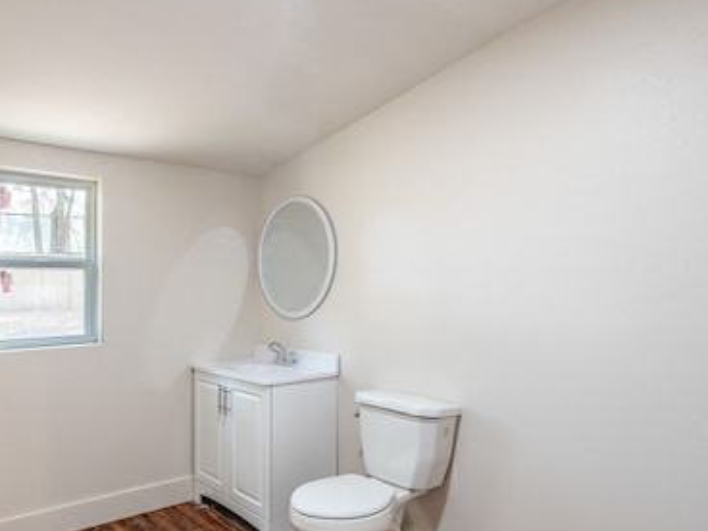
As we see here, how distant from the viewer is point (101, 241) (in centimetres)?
284

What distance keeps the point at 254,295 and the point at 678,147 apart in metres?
2.31

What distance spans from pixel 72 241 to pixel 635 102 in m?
2.54

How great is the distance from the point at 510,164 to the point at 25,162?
7.26 ft

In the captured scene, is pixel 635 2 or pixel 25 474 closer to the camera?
pixel 635 2

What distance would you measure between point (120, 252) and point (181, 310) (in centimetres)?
50

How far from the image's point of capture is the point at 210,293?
330 centimetres

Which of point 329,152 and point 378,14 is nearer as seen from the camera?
point 378,14

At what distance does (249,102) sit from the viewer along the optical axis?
258 centimetres

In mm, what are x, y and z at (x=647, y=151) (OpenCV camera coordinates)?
(938, -367, 2059)

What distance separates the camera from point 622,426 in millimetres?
2073

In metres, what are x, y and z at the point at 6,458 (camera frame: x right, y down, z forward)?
(-1.67, 0.93, 2.43)

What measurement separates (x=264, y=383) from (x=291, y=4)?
64.9 inches

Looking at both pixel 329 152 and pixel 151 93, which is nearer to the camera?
pixel 151 93

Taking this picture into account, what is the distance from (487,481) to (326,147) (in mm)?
1860

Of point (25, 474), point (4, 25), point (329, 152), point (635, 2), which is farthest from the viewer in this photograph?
point (329, 152)

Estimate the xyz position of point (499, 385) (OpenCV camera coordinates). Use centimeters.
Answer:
(57, 49, 239)

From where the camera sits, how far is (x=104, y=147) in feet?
9.09

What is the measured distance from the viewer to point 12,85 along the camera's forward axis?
2.04m

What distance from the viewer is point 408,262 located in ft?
8.93

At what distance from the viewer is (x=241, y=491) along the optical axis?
2.83 metres

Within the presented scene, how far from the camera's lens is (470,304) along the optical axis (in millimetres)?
2493

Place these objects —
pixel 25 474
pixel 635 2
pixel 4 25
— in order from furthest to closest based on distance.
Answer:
pixel 25 474 > pixel 635 2 > pixel 4 25
